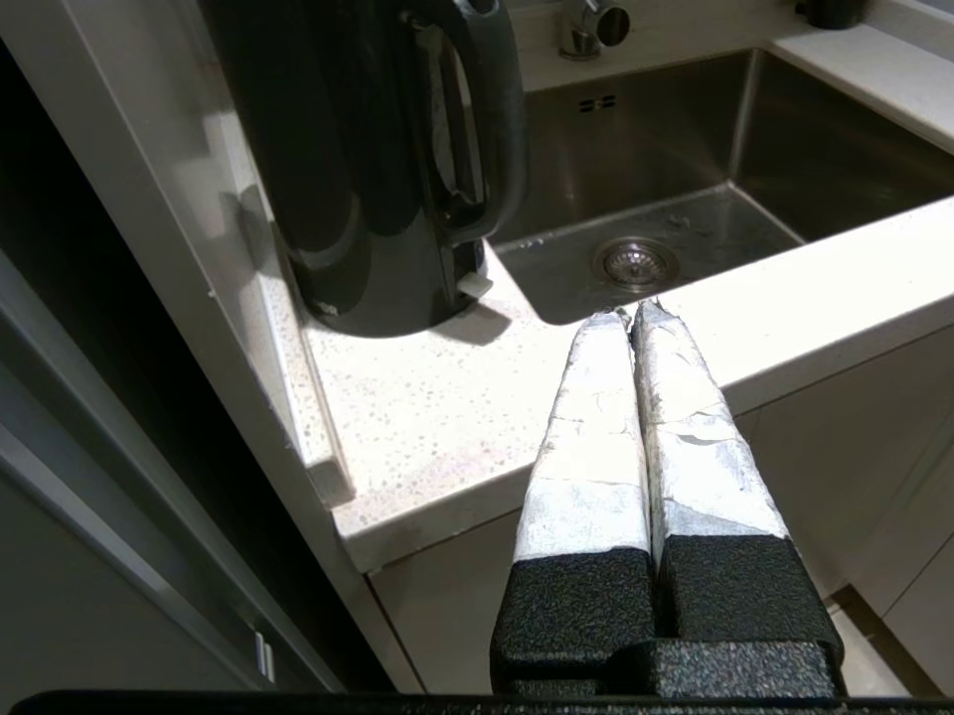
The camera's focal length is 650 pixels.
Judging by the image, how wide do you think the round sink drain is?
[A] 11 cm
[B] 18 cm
A

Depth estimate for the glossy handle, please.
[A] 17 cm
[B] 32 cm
B

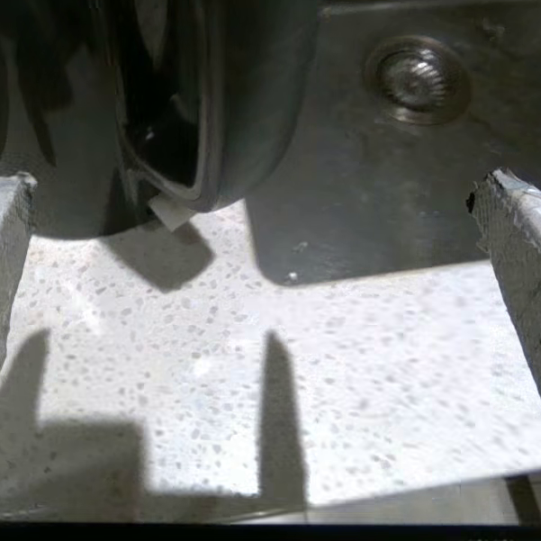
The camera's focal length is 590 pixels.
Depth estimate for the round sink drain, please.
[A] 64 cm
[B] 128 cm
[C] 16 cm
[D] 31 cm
A

